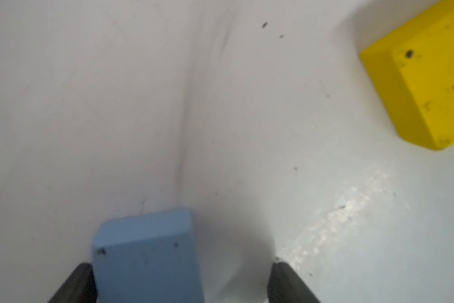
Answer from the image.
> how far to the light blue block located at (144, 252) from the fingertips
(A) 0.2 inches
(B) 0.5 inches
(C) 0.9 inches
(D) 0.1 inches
(C) 0.9 inches
